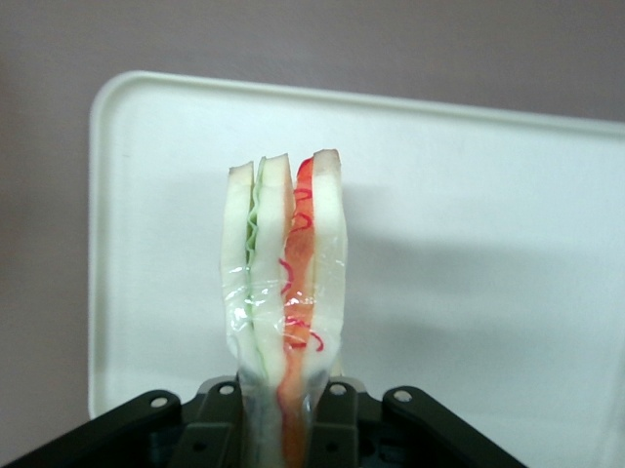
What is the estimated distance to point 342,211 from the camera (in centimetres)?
12.3

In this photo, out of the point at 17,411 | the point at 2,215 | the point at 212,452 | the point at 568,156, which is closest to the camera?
the point at 212,452

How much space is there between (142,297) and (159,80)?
0.487ft

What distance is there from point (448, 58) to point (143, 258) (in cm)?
23.9

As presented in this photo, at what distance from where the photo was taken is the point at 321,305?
116 millimetres

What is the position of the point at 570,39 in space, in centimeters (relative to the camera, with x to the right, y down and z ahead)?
(15.2, -11.8, 22.3)

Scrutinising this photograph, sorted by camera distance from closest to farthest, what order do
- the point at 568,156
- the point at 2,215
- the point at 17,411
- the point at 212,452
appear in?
1. the point at 212,452
2. the point at 568,156
3. the point at 2,215
4. the point at 17,411

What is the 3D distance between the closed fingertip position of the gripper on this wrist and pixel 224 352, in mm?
124

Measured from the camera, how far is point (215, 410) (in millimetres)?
107

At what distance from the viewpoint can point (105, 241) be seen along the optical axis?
0.26m

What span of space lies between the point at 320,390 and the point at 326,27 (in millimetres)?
212

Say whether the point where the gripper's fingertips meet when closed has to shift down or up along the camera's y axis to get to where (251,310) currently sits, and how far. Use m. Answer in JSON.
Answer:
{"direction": "up", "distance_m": 0.031}

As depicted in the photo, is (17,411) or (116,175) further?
(17,411)

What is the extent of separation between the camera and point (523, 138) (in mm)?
234

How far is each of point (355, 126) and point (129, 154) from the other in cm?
15.1

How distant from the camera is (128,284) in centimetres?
26.7

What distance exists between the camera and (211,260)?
0.855 feet

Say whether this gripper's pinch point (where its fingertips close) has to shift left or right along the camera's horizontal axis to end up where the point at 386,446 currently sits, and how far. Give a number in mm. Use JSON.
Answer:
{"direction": "right", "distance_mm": 32}

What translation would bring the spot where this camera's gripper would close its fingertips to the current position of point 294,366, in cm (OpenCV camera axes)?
(0.6, -1.5, -5.1)

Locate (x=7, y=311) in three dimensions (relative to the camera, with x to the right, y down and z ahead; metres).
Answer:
(-0.229, 0.054, 0.280)

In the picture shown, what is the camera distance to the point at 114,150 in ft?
0.82

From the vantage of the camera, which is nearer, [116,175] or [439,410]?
[439,410]

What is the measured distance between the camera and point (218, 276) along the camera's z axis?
262 mm

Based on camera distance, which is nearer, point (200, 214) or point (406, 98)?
point (406, 98)

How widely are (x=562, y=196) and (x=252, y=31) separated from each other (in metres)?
0.22

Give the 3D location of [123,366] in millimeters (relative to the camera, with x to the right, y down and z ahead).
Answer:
(-142, 94, 278)

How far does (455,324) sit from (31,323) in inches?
12.13
